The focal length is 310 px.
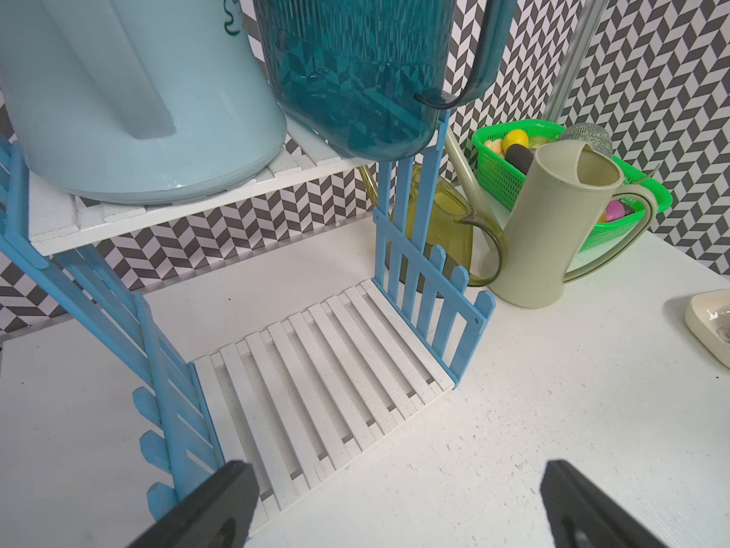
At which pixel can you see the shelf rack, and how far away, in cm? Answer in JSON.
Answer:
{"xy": [320, 370], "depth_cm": 41.3}

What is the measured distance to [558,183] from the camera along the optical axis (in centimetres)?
39.3

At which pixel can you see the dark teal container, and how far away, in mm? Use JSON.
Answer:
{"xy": [345, 71], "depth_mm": 186}

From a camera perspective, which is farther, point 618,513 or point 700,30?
point 700,30

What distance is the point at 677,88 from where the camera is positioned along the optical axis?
1.990 ft

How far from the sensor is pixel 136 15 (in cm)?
13.0

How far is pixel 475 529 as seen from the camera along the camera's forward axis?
12.20 inches

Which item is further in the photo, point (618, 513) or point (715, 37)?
point (715, 37)

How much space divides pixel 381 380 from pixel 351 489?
122 mm

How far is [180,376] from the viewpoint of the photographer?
1.104 feet

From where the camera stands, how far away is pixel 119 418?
1.228 ft

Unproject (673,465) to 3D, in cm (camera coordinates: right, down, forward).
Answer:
(37.8, 21.9, 35.2)

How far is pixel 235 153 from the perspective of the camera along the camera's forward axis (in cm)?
17.4

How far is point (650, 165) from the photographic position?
680 mm

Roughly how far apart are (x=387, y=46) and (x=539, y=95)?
0.801 m

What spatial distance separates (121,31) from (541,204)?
0.449 meters

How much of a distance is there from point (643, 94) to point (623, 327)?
0.509 metres

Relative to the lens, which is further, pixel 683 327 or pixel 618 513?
pixel 683 327

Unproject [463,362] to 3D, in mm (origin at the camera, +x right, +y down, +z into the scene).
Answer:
(122, 102, 369)
